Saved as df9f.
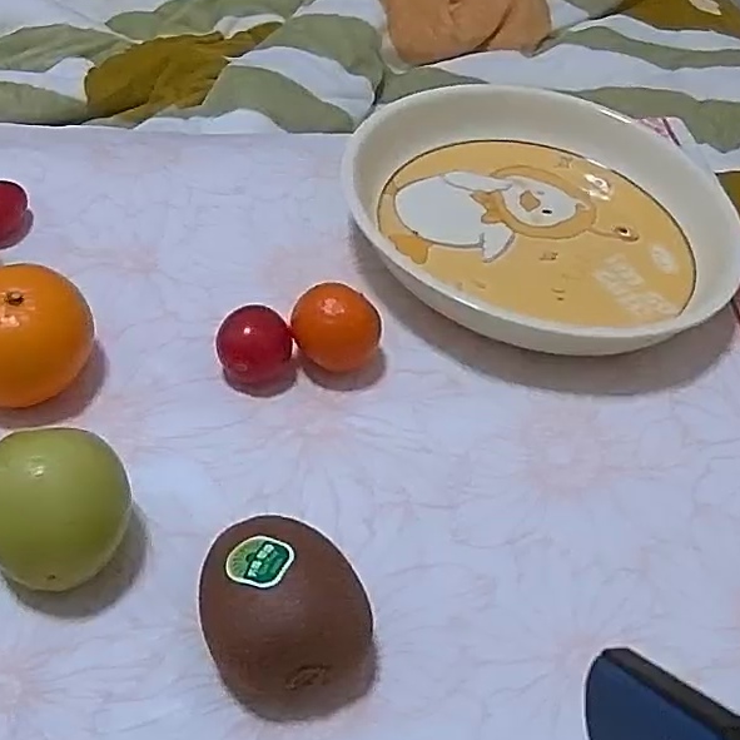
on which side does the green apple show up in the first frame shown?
Left

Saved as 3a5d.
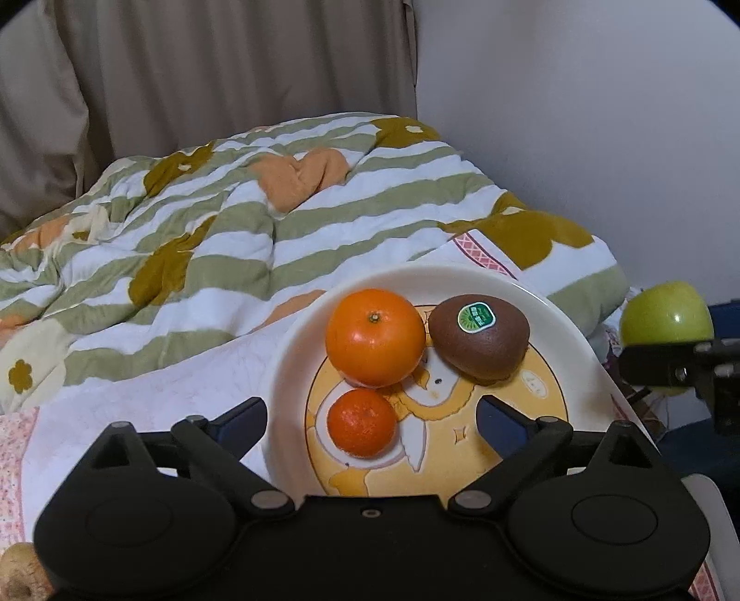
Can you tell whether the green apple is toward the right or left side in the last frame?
Right

